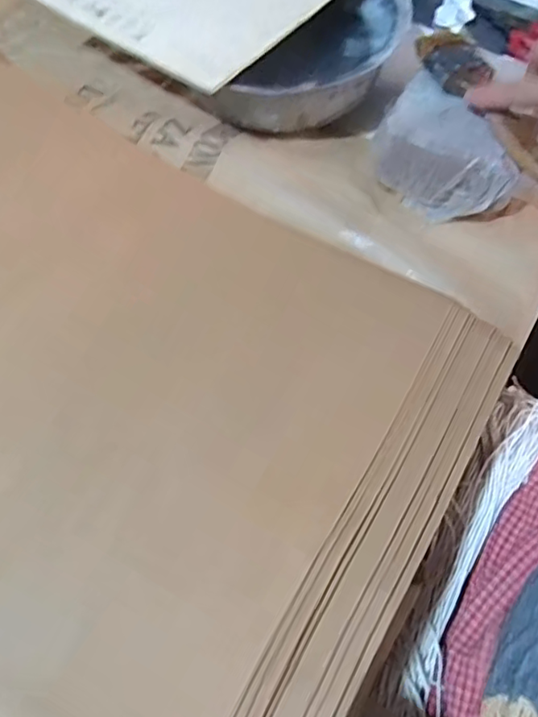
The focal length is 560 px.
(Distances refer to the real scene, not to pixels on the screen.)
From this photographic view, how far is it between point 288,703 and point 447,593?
20.2 cm

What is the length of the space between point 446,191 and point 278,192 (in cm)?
13.9

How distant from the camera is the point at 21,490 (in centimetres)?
40.1

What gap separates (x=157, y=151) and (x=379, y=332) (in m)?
0.27

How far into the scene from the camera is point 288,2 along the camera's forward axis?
48.3cm

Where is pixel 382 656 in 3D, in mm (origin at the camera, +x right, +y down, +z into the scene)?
(88, 229, 432)

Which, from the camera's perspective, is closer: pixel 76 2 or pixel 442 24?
pixel 76 2

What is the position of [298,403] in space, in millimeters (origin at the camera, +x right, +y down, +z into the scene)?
(23, 33, 420)

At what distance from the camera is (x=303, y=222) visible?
453mm

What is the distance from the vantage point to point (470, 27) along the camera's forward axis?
57.5 centimetres

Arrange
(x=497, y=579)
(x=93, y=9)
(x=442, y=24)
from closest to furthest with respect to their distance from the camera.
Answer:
1. (x=497, y=579)
2. (x=93, y=9)
3. (x=442, y=24)

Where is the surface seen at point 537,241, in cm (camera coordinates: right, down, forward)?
(22.0, -9.6, 44.2)

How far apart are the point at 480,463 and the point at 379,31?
396 millimetres

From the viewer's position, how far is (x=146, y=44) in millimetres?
458

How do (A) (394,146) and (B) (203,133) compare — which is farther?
(B) (203,133)

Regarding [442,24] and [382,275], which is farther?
[442,24]

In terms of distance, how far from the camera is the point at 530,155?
389 millimetres

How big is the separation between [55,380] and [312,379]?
0.667ft

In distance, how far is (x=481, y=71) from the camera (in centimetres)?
43.8

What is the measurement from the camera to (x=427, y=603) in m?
0.45

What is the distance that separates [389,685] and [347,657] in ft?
0.47

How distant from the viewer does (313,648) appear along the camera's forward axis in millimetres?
313

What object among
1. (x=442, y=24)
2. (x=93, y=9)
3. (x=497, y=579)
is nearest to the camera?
(x=497, y=579)
